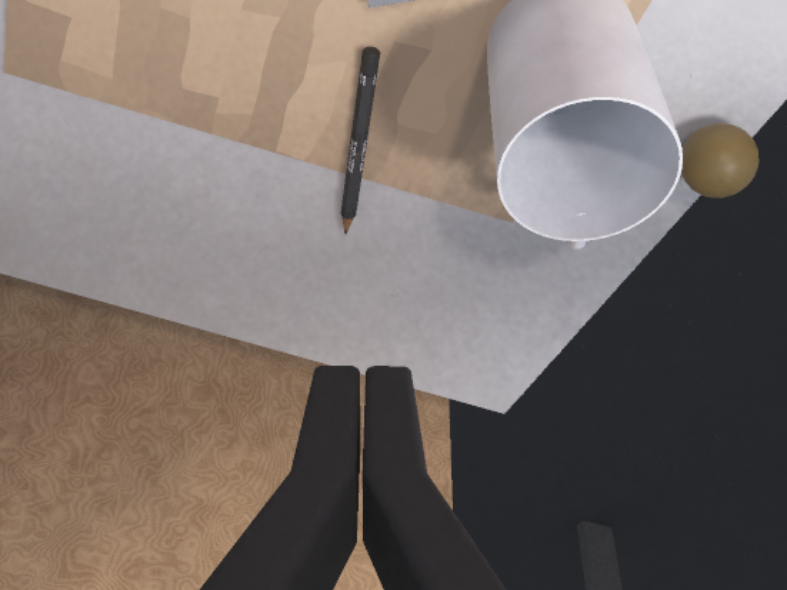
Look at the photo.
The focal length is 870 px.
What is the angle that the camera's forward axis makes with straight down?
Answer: 46°
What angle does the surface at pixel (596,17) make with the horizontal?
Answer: 89°
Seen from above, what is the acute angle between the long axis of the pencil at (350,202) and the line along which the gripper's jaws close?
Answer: 83°
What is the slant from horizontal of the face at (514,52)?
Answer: 89°
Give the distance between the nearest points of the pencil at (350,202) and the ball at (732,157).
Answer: 187 mm
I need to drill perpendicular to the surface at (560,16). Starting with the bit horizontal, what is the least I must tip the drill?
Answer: 1°
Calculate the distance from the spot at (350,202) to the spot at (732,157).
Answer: 230 mm
